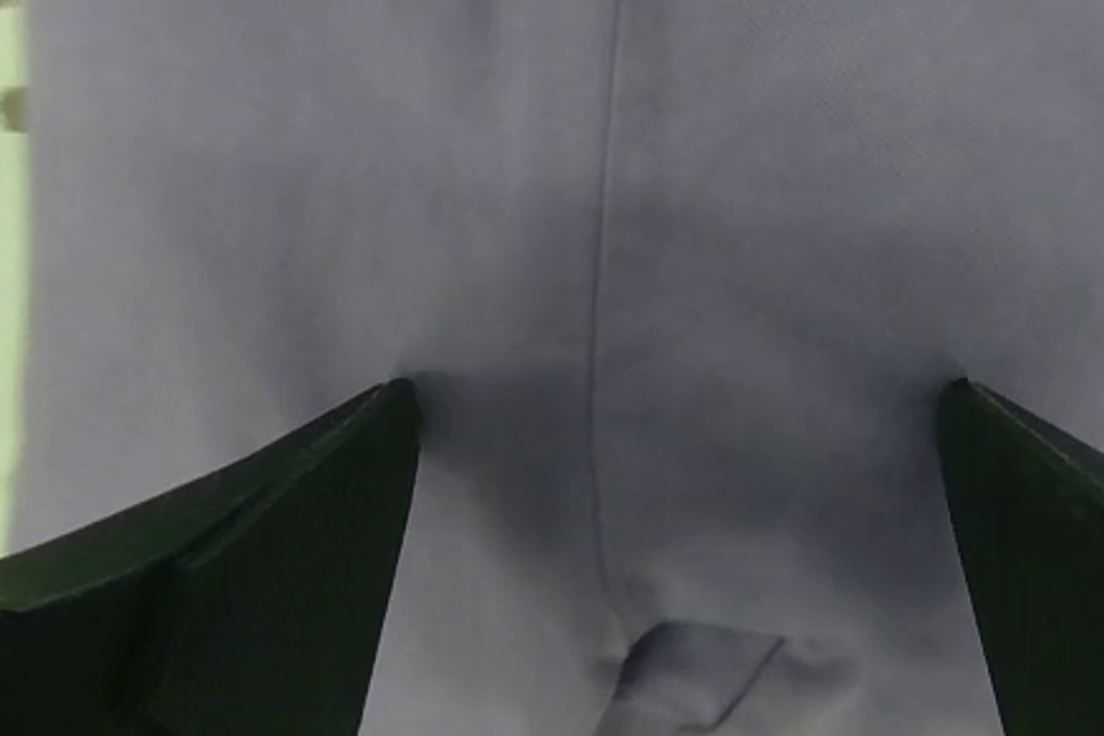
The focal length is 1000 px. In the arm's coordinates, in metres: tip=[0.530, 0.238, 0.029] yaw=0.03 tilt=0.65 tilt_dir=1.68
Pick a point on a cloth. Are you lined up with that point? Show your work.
Cloth: pixel (684, 66)
Going straight down, the gripper lands at: (679, 390)
Gap right in the image: about 0.000 m
Gap up in the image: about 0.049 m
Image right, in the arm's axes = (cos(yaw), sin(yaw)) = (cos(0.03), sin(0.03)) = (1.000, 0.030)
Image up, in the arm's axes = (-sin(yaw), cos(yaw)) = (-0.030, 1.000)
Move = gap right * image right + gap up * image up = 0.000 * (1.000, 0.030) + 0.049 * (-0.030, 1.000) = (-0.001, 0.049) m
Target = tip + move = (0.530, 0.238) + (-0.001, 0.049) = (0.529, 0.287) m
Length of the move = sqrt((-0.001)^2 + 0.049^2) = 0.049 m
Lined up (within 0.02 m)? 0.049 >= 0.02, so no
